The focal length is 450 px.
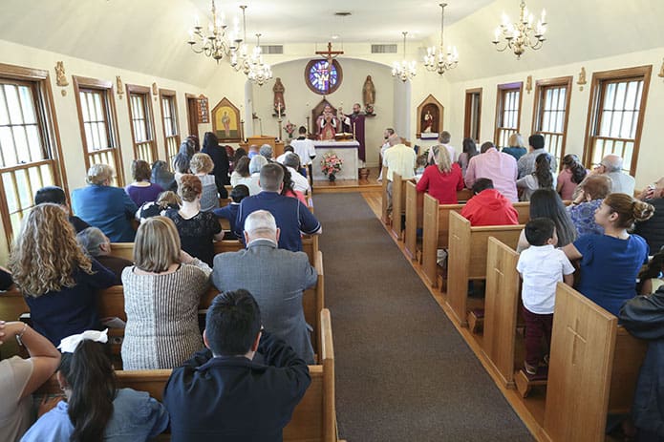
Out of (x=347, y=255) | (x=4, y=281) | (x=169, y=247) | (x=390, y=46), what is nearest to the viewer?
(x=169, y=247)

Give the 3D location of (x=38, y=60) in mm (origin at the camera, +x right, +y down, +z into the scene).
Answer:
(-2719, -1488, 4188)

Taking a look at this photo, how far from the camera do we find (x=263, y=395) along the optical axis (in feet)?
4.20

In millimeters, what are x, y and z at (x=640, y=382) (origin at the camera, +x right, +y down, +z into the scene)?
(1372, 718, 2008)

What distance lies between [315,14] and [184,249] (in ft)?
20.5

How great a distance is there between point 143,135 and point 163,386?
627 cm

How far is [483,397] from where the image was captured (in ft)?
9.30

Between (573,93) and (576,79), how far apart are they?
18 centimetres

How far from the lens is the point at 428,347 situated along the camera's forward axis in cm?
345

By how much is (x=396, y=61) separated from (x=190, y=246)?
9679mm

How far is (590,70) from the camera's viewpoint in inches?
238

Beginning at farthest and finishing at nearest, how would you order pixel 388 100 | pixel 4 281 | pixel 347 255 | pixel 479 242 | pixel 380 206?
pixel 388 100, pixel 380 206, pixel 347 255, pixel 479 242, pixel 4 281

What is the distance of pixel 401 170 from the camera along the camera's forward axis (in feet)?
21.0

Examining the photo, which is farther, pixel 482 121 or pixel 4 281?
pixel 482 121

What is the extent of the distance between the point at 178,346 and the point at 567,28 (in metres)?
6.29

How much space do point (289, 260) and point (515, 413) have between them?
1.75 meters

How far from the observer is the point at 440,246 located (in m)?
4.56

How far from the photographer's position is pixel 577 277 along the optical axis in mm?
2736

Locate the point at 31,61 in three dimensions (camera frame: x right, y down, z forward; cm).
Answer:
(-270, -143, 405)

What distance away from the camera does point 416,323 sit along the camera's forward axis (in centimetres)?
384

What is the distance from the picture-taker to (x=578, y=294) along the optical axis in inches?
83.7

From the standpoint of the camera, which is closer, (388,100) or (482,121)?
(482,121)

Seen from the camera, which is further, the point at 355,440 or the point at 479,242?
the point at 479,242
